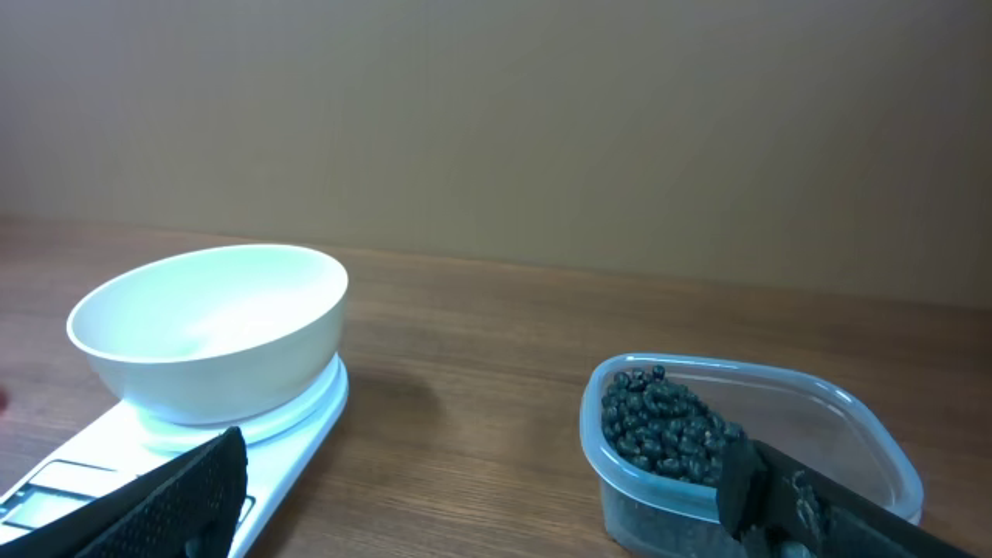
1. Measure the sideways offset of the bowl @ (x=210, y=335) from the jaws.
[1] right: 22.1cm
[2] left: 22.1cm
2
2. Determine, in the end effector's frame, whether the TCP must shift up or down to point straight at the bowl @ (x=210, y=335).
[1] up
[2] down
2
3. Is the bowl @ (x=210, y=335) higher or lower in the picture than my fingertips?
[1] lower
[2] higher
2
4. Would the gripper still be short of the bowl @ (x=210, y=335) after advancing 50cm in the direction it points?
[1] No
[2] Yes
1
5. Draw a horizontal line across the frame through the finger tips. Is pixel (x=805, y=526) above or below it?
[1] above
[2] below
2
